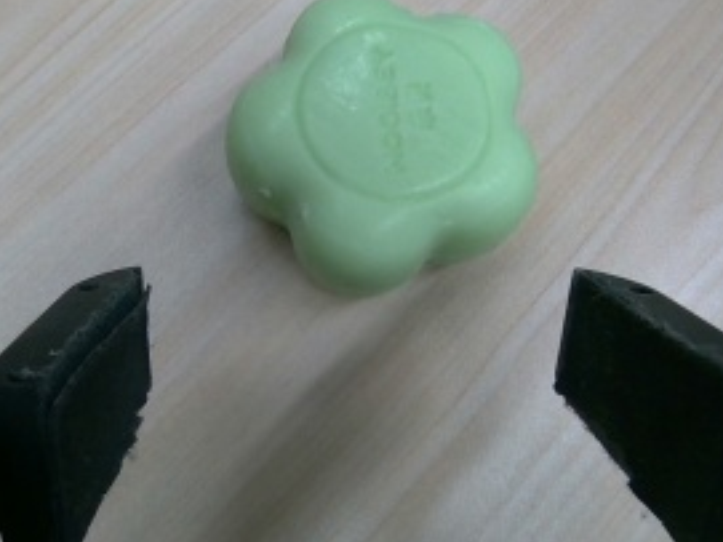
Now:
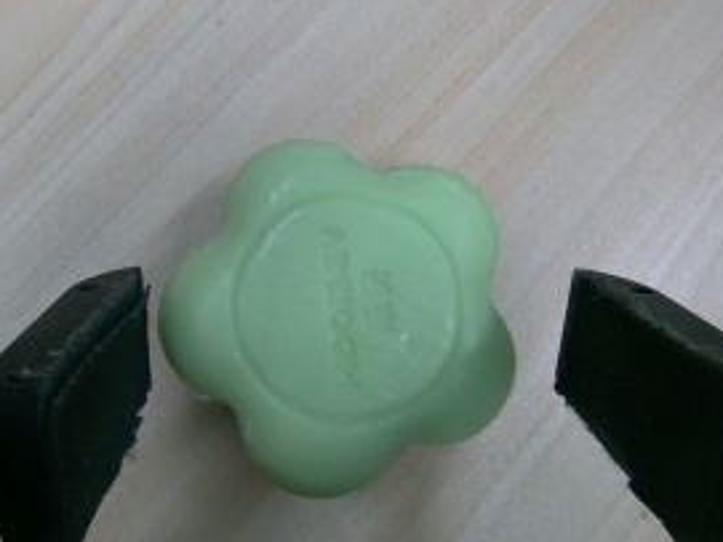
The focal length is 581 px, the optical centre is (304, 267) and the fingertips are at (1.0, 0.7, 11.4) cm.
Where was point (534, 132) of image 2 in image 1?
[549, 33]
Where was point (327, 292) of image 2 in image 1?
[377, 98]
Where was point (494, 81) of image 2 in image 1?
out of view
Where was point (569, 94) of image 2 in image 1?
[580, 5]
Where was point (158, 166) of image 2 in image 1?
[220, 49]
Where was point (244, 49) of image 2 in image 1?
out of view
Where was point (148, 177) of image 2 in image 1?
[210, 58]
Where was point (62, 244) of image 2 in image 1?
[127, 112]
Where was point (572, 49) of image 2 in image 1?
out of view
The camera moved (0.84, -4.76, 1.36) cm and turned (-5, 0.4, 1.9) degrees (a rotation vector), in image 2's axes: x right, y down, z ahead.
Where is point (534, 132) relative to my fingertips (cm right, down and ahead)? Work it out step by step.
Match in image 1: (549, 33)
Lens distortion: small
Without the rotation = (549, 33) rotated by (5, -0.4, -1.9) degrees = (545, -36)
Disparity in y = -36 - 132 = -168 px
Pixels from centre = -36 - 267 = -303 px
Depth = (focal length * move down - pixels from centre * move ahead) / disparity = (581 * (-4.76) - (-303) * 1.36) / (-168) = (-2765.56 - (-412.08)) / (-168) = -2353.48 / (-168) = 14.0 cm
Right of the camera = (x - centre x) * depth / focal length = (534 - 304) * 14.0 / 581 = 5.5 cm
Down from the camera = (y - centre y) * depth / focal length = (132 - 267) * 14.0 / 581 = -3.3 cm
From the fingertips = (right, down, depth) - fingertips = (5.5, -3.3, 14.0) - (1.0, 0.7, 11.4) = (4.5, -4.0, 2.6) cm
Between the fingers? no
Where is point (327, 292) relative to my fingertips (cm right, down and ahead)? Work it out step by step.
Match in image 1: (377, 98)
Lens distortion: small
Without the rotation = (377, 98) rotated by (5, -0.4, -1.9) degrees = (368, 39)
Disparity in y = 39 - 292 = -253 px
Pixels from centre = 39 - 267 = -228 px
Depth = (focal length * move down - pixels from centre * move ahead) / disparity = (581 * (-4.76) - (-228) * 1.36) / (-253) = (-2765.56 - (-310.08)) / (-253) = -2455.48 / (-253) = 9.7 cm
Right of the camera = (x - centre x) * depth / focal length = (327 - 304) * 9.7 / 581 = 0.4 cm
Down from the camera = (y - centre y) * depth / focal length = (292 - 267) * 9.7 / 581 = 0.4 cm
From the fingertips = (right, down, depth) - fingertips = (0.4, 0.4, 9.7) - (1.0, 0.7, 11.4) = (-0.6, -0.3, -1.7) cm
Between the fingers? yes
